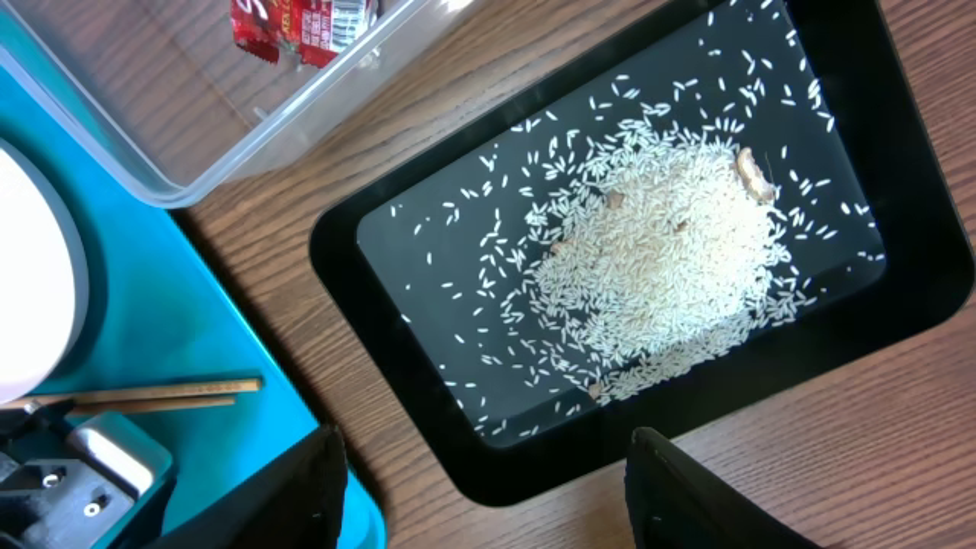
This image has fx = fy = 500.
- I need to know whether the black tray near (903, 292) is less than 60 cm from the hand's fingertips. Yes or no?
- Yes
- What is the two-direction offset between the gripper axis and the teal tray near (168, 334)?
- Left: 20.1 cm / down: 9.4 cm
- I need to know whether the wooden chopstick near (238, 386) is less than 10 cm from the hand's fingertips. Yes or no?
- No
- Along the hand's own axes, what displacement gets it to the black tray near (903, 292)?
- Right: 21.9 cm / down: 4.5 cm / forward: 15.9 cm
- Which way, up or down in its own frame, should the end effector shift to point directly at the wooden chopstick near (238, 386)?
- Down
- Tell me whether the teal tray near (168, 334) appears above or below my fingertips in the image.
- Above
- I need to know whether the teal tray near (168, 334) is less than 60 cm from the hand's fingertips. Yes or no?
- Yes
